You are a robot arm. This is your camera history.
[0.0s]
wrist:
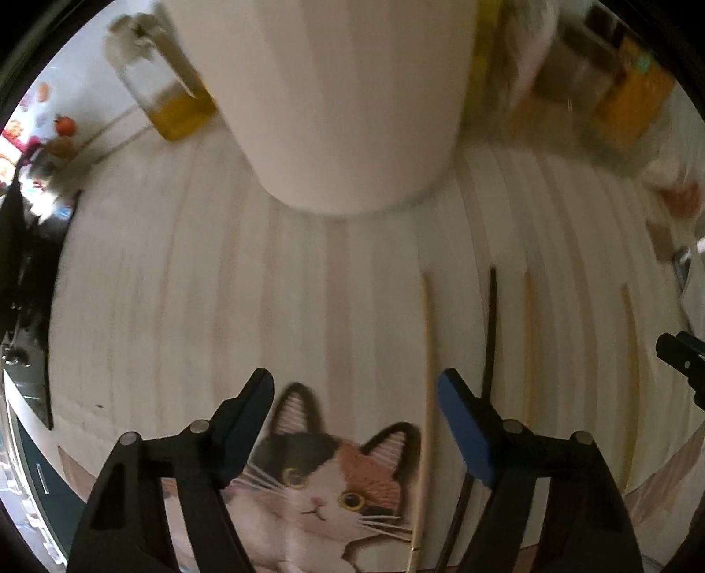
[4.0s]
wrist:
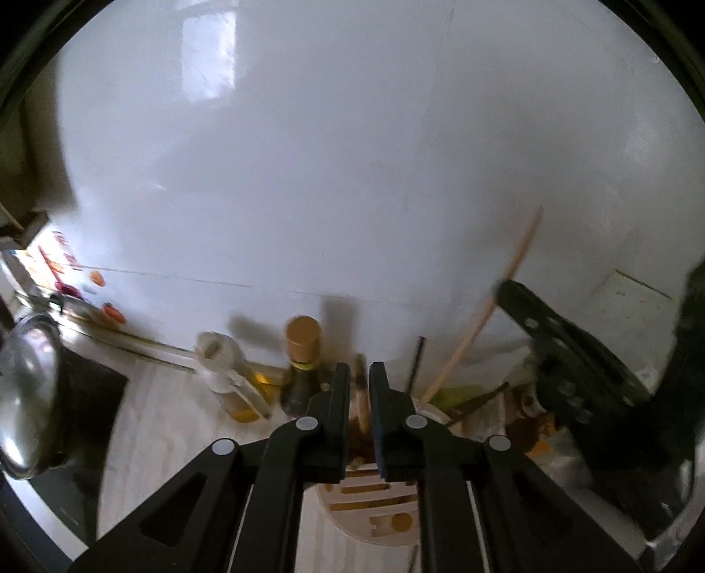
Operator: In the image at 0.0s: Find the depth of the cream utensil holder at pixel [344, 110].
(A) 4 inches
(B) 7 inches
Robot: (A) 4 inches
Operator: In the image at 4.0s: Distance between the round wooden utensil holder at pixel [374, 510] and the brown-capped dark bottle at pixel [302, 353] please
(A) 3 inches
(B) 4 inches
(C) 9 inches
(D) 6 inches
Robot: (D) 6 inches
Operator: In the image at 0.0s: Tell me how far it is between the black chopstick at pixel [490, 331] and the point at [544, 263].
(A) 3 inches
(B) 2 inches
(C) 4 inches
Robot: (A) 3 inches
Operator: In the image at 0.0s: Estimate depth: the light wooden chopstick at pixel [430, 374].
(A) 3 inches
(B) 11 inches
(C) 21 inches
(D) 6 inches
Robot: (D) 6 inches
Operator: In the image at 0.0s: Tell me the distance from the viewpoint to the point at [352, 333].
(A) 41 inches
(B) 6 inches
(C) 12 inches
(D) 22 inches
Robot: (B) 6 inches
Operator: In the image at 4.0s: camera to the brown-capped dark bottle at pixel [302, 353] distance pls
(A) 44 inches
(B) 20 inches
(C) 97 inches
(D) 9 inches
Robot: (D) 9 inches
